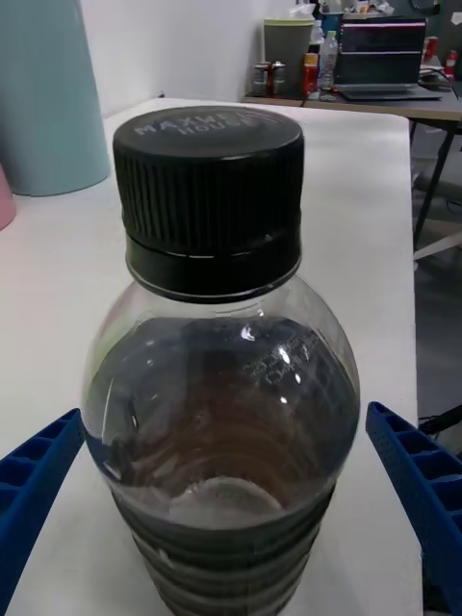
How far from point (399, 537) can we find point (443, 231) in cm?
218.7

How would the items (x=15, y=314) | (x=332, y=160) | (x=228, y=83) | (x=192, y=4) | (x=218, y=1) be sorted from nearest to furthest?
(x=15, y=314) < (x=332, y=160) < (x=192, y=4) < (x=218, y=1) < (x=228, y=83)

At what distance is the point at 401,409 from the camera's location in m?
0.234

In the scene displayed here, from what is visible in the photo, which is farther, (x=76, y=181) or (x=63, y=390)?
(x=76, y=181)

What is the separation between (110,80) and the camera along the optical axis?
79.1cm

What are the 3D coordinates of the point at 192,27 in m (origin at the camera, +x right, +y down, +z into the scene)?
(-0.101, -0.777, 1.030)

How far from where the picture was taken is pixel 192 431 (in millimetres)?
75

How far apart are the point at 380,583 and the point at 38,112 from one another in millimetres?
520

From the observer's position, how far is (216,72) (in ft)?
3.997

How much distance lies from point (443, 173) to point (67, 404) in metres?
1.788

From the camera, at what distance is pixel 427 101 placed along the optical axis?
1429mm

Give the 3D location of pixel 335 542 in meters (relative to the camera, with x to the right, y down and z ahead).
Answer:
(0.049, 0.109, 0.175)

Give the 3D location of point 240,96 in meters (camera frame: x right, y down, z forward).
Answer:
(0.041, -0.822, 1.449)

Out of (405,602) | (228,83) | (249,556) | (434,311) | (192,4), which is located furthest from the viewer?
(434,311)

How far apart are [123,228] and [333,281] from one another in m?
0.235

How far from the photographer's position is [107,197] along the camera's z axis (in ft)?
1.592

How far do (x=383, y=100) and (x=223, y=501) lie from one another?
1.715 meters

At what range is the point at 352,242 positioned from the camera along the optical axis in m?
0.390

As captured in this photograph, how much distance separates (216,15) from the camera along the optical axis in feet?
3.724

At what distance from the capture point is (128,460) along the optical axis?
0.076m

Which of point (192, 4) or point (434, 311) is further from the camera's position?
point (434, 311)

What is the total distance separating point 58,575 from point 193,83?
122.5 cm
